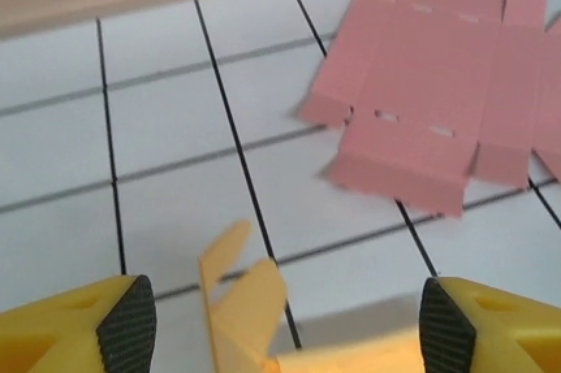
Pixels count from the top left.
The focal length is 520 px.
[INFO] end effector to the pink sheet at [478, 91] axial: 33.0 cm
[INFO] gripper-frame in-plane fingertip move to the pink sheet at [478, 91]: 16.4 cm right, 10.4 cm down
